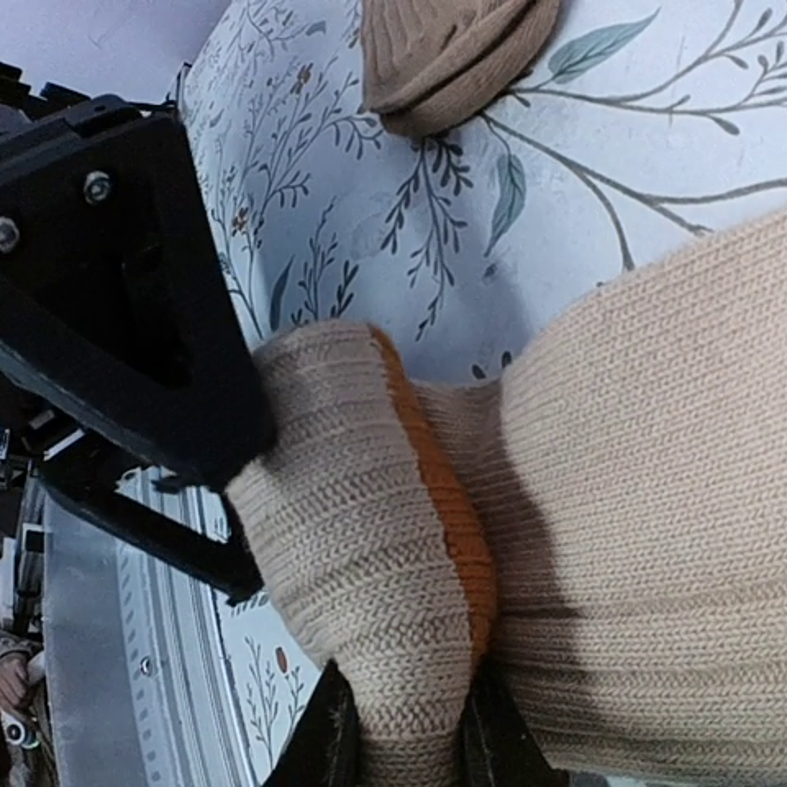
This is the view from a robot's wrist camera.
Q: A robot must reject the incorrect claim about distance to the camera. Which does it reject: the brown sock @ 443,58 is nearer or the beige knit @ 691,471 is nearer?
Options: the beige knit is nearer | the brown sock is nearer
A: the brown sock is nearer
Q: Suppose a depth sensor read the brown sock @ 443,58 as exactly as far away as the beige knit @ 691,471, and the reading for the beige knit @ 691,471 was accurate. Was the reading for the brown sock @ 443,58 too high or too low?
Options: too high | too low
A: too low
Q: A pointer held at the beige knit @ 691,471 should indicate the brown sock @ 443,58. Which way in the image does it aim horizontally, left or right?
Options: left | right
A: left
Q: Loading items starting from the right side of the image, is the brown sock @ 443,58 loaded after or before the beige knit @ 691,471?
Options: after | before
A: after
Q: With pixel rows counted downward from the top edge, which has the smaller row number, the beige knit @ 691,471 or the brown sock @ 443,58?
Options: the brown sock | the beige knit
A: the brown sock
